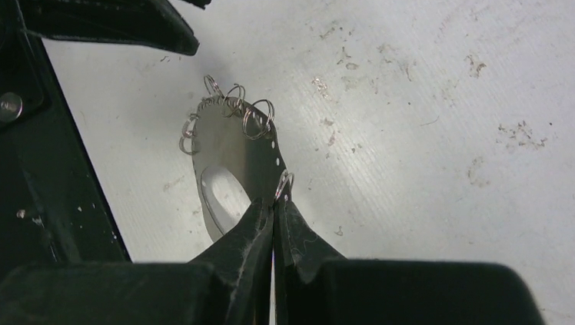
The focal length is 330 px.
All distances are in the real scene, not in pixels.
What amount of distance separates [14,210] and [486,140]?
43.7 cm

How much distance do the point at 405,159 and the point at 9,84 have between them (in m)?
0.391

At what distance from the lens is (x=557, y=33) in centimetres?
28.8

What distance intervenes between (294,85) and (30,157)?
268mm

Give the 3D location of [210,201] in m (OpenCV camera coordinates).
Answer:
(-0.069, 0.035, 0.296)

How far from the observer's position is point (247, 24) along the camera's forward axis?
318mm

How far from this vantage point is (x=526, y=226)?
0.268 metres

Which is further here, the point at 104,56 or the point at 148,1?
the point at 104,56

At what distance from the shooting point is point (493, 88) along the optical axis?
28.6 cm

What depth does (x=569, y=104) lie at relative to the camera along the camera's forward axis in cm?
27.8

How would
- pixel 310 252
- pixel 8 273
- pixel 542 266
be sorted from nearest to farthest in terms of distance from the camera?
pixel 310 252 < pixel 542 266 < pixel 8 273

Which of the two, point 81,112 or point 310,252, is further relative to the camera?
point 81,112

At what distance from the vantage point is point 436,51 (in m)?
0.296

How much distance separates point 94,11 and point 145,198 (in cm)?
18.5

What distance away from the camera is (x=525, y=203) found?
0.888 ft

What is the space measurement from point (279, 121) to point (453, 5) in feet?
0.611

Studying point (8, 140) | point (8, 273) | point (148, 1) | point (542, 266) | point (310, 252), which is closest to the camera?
point (310, 252)

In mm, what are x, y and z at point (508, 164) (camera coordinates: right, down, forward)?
(182, 2, 276)

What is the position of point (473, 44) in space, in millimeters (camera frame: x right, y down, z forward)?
(162, -103, 293)

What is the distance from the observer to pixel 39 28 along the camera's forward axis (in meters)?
0.152

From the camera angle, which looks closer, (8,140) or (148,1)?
(148,1)

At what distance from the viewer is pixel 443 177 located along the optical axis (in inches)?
11.02

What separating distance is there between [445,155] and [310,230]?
0.720 feet
